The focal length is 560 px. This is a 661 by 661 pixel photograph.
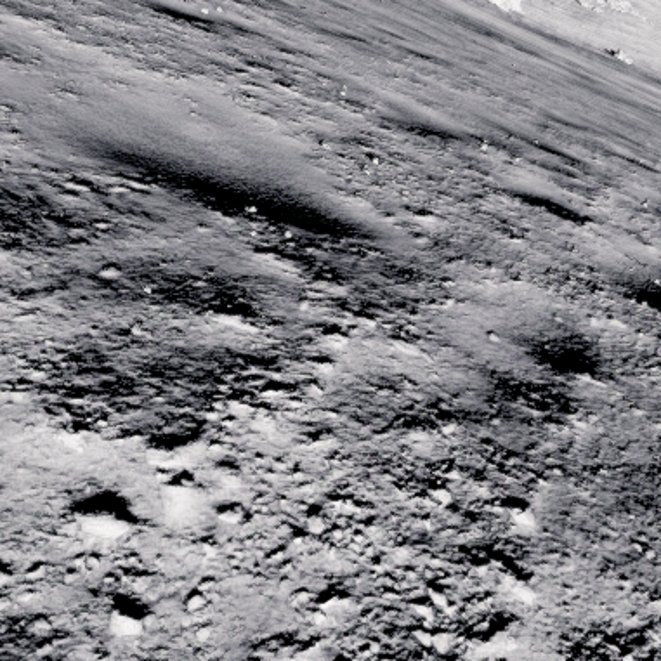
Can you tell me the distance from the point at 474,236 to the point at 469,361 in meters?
1.17

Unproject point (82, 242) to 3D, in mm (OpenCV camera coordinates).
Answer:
(-739, -269, 1718)

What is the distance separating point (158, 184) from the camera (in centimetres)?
214

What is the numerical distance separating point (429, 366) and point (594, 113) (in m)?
9.94

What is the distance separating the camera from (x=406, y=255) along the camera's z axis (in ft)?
7.74

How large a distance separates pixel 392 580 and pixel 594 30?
55.6 m

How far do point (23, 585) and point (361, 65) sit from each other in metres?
5.42

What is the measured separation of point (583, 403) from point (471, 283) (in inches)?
28.0

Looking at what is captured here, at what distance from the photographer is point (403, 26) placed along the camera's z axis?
9.64 meters

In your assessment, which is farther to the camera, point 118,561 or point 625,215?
point 625,215

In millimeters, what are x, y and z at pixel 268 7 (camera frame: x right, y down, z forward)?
(-680, -3611, 6175)

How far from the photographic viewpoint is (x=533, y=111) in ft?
23.2

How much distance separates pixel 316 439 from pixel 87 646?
61 centimetres

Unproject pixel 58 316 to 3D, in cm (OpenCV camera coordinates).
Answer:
(-69, -4, 146)

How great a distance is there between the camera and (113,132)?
93.9 inches

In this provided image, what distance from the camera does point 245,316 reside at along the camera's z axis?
166 centimetres

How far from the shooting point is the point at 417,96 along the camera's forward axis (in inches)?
202

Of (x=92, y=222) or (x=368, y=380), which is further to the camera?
(x=92, y=222)

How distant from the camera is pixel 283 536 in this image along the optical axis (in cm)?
116

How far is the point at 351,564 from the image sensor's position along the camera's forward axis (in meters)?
1.15

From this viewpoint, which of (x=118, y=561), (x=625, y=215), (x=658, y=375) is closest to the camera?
(x=118, y=561)

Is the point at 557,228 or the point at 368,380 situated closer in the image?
the point at 368,380

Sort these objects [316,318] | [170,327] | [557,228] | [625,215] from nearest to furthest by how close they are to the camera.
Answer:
1. [170,327]
2. [316,318]
3. [557,228]
4. [625,215]
